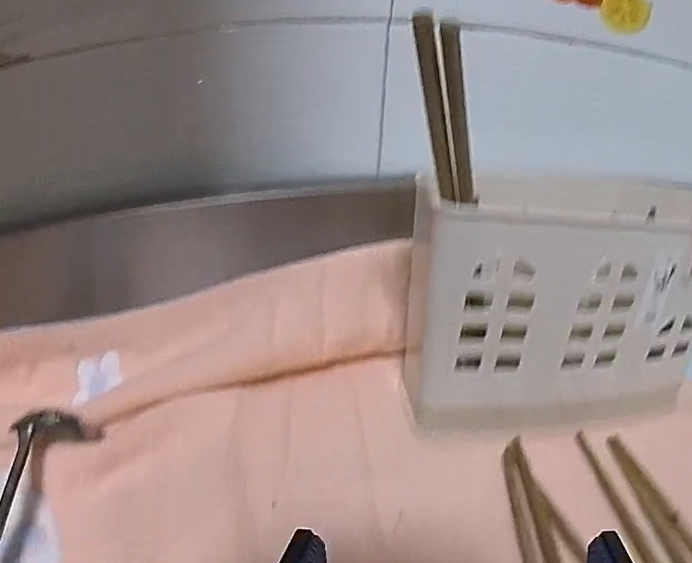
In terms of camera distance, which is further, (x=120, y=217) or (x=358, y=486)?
(x=120, y=217)

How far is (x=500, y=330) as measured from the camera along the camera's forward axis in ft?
0.952

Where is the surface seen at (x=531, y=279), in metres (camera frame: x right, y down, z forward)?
(0.092, -0.002, 0.275)

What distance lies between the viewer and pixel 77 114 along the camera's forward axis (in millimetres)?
333

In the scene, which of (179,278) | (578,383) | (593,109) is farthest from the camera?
(593,109)

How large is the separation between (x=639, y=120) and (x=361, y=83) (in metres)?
0.224

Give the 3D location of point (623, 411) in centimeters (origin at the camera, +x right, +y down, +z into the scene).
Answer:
(17.8, 8.0, 32.9)

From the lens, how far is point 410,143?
0.389 m

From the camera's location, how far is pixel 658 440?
31.5 centimetres

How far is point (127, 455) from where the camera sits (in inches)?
11.89

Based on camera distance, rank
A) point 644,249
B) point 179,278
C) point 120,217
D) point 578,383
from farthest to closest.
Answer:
point 179,278 → point 120,217 → point 578,383 → point 644,249

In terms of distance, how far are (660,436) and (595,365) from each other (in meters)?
0.076

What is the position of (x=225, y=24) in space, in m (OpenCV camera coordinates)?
(-0.080, -0.162, 0.329)

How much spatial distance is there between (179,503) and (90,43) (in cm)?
27.8

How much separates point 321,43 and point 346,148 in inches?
2.97

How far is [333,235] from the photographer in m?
0.376

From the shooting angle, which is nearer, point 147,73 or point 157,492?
point 157,492

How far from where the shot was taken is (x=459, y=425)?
1.047 ft

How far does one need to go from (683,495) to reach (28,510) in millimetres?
377

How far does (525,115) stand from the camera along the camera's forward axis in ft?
1.287

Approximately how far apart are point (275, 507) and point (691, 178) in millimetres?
435

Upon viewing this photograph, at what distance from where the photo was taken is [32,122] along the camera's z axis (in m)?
0.327

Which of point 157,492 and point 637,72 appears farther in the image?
point 637,72
